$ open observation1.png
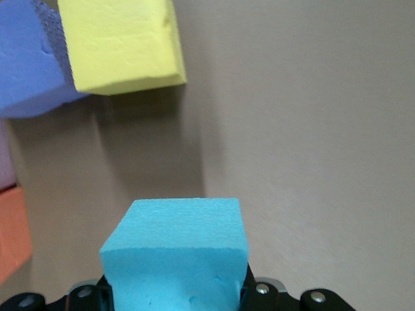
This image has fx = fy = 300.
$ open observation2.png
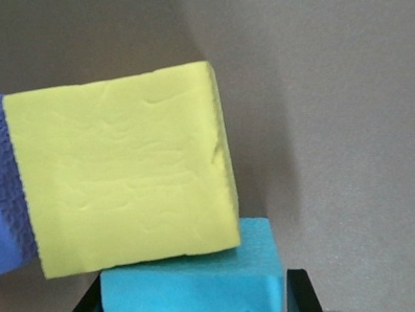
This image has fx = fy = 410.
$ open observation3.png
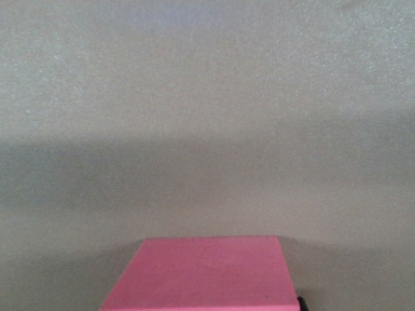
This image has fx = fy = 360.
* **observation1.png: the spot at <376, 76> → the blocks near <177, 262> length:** 20.7 centimeters.
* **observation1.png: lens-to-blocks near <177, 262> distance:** 11.9 centimeters.
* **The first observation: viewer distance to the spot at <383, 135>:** 23.7 centimeters.
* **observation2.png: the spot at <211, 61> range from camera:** 17.7 centimeters.
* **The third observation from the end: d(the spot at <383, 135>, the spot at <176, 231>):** 19.2 centimeters.
